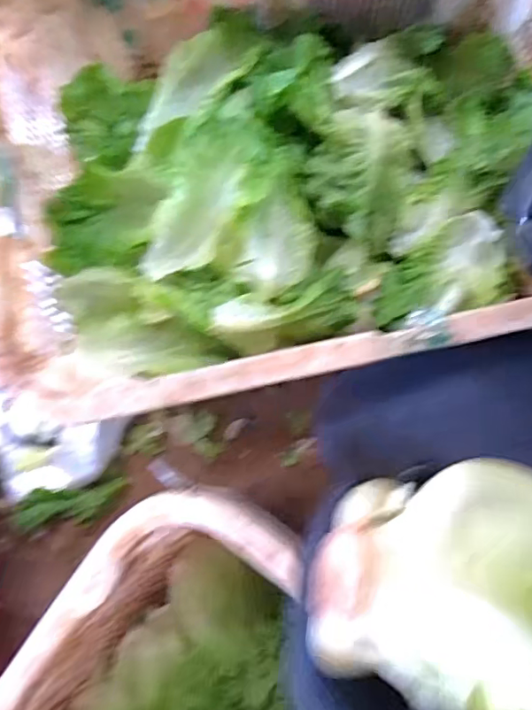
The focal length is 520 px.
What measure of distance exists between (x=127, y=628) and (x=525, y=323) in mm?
624

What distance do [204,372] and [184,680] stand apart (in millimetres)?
452

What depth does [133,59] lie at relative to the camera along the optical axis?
657 millimetres

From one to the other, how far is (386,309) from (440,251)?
0.400 feet

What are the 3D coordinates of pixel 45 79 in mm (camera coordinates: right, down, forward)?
(-280, -358, 645)

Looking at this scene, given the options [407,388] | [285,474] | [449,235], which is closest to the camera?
[407,388]

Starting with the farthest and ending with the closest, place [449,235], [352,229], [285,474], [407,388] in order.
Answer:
[285,474] > [449,235] > [352,229] > [407,388]

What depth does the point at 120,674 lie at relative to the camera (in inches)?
27.13

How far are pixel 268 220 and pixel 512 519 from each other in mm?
468

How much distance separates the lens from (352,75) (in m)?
0.614

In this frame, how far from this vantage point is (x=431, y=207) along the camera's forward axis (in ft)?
2.157

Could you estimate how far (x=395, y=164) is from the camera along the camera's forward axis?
0.669 meters

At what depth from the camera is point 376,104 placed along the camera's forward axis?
62.4 centimetres

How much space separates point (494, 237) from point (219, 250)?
376 millimetres

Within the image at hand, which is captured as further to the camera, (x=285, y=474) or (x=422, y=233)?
(x=285, y=474)

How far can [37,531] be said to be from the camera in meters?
0.798

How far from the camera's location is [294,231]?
0.596 metres

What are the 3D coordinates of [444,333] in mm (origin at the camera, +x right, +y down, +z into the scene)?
(150, -21, 426)

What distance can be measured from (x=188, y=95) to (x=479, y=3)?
0.424 metres

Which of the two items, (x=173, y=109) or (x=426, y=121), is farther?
(x=426, y=121)

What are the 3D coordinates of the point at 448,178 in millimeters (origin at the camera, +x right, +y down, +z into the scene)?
(236, -231, 640)

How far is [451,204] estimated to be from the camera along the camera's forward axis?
65.5 cm

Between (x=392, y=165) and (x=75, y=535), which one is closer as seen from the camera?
(x=392, y=165)
